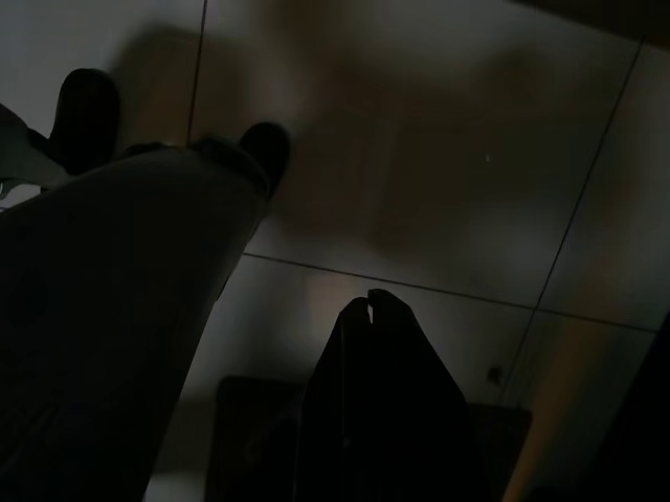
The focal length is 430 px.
- Estimate the distance from the camera to the spot at pixel (521, 352). I need it in cm. Leave out the unit.
= 65.1
- i need the depth for the spot at pixel (141, 50)
I need it in cm. Leave out the unit.
= 48.0
- Can you tell how far the spot at pixel (271, 120) is from the camera? I need it in cm. Leave out the unit.
= 51.3
- Determine the distance from the spot at pixel (639, 42) to the spot at pixel (36, 431). I need it in cm. Leave out the unit.
= 68.0
- What distance separates the spot at pixel (32, 433) from the camera? I need it in cm. Leave out the unit.
= 11.1
- From the camera, how far is the spot at pixel (213, 383)? I need it in cm. Leave out the unit.
= 61.1
